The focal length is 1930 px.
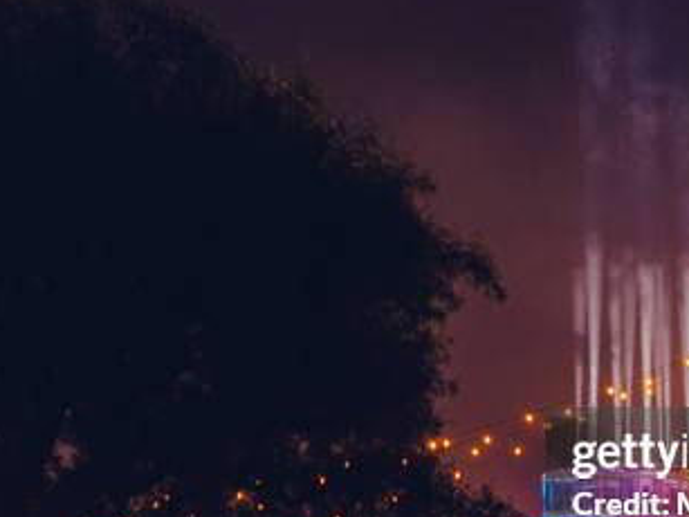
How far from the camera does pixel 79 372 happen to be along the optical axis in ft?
87.5

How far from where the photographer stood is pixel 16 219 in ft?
85.6

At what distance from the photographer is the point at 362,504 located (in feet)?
97.4

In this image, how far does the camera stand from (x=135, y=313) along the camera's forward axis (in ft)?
87.0

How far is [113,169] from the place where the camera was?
26609 millimetres

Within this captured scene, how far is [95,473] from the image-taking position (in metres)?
27.9

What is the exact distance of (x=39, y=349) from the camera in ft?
86.3

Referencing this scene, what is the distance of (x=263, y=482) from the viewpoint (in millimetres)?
28728

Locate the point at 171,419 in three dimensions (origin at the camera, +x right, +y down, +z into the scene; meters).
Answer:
(-2.45, 2.27, 27.33)

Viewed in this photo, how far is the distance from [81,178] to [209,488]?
16.7 ft

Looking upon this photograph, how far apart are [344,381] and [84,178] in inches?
189

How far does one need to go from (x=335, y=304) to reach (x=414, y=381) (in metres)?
2.04

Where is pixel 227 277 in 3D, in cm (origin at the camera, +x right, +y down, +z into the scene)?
(-163, 27, 2695)

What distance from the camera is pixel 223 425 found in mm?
27497

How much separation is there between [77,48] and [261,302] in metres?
4.44

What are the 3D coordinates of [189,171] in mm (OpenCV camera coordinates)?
(-2151, -1199, 26943)

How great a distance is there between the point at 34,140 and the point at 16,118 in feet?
1.27

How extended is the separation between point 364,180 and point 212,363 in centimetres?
351
